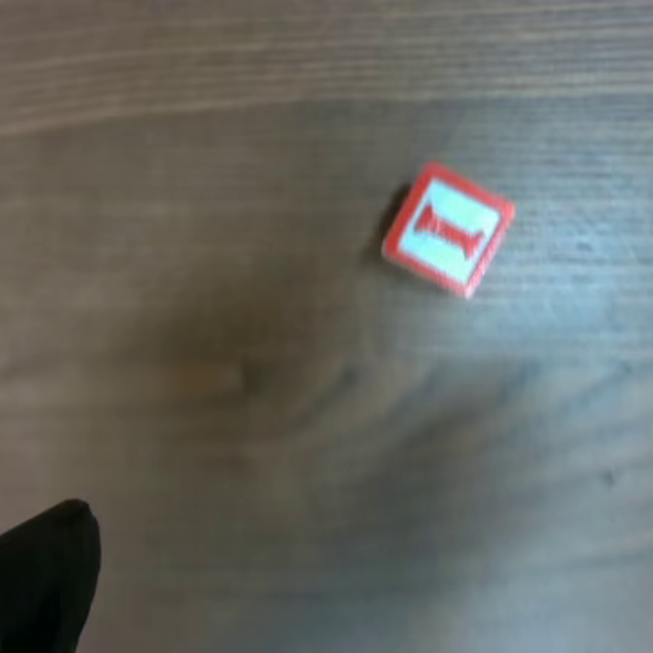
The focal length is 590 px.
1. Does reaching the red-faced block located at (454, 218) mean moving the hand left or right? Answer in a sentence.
To line up with the red-faced block located at (454, 218), the gripper must shift right.
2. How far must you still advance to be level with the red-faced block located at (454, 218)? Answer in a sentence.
The fingertips would come level with the red-faced block located at (454, 218) after a forward move of 95 mm.
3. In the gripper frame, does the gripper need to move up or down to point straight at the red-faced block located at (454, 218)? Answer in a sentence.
For pointing at the red-faced block located at (454, 218), the required vertical shift in the gripper frame is up.
